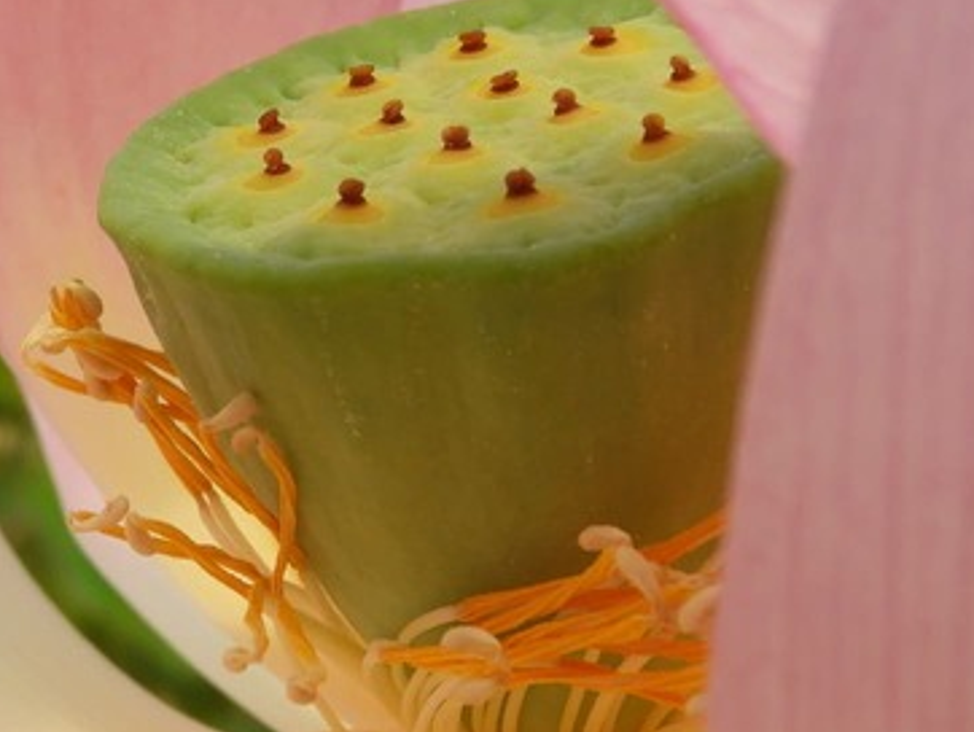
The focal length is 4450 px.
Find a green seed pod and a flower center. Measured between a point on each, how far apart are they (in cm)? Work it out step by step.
Green seed pod: at (461, 283), depth: about 18.3 cm
Flower center: at (421, 596), depth: about 19.8 cm
Difference across the image: about 1.4 cm
Depth difference = 19.8 - 18.3 = 1.5 cm
Distance = sqrt(difference across the image^2 + depth difference^2) = sqrt(1.4^2 + 1.5^2) = 2.1 cm
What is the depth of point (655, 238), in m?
0.183
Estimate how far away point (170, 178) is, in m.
0.196
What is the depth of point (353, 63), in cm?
20.6
